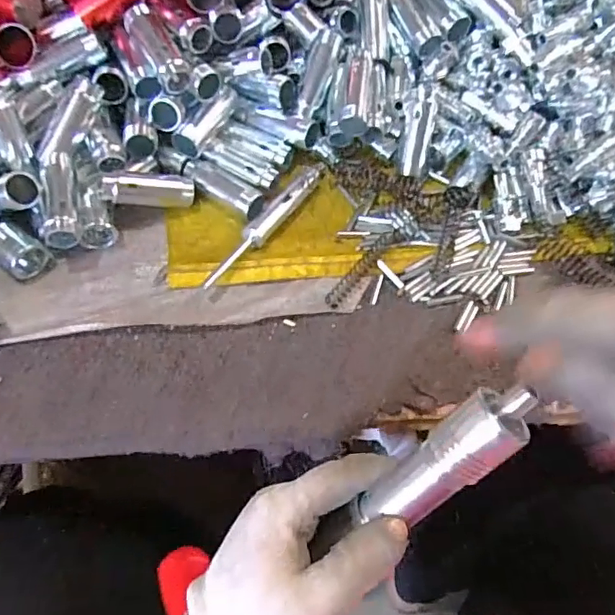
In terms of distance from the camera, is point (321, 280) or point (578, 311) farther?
point (321, 280)

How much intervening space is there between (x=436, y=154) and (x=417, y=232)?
8.3cm

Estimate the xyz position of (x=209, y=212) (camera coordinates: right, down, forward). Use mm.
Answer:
(-80, -77, 427)

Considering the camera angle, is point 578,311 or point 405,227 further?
point 405,227

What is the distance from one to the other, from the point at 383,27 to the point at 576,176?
205 mm

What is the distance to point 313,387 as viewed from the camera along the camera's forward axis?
35.5 cm

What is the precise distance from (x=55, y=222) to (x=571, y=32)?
0.435m

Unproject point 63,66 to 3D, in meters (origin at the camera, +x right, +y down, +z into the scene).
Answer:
(-0.196, -0.193, 0.420)

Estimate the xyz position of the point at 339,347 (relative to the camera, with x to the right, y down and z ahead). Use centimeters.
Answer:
(2.3, 2.9, 37.4)

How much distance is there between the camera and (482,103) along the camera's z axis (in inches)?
17.37

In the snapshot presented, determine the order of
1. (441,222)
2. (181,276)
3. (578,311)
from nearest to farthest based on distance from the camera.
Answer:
(578,311) < (181,276) < (441,222)

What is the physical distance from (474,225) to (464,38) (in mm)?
170

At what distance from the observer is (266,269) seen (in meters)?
0.397

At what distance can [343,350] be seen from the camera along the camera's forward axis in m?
0.372

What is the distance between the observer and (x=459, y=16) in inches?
17.43

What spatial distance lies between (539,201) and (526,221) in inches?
0.71

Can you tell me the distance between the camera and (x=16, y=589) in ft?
1.305

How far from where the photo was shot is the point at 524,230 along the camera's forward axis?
0.429 m

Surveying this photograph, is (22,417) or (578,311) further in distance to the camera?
(22,417)

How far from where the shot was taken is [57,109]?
399 millimetres

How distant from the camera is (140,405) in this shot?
0.343 m

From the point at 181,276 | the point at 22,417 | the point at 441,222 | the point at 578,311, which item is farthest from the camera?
the point at 441,222

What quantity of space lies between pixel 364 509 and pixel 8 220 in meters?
0.323
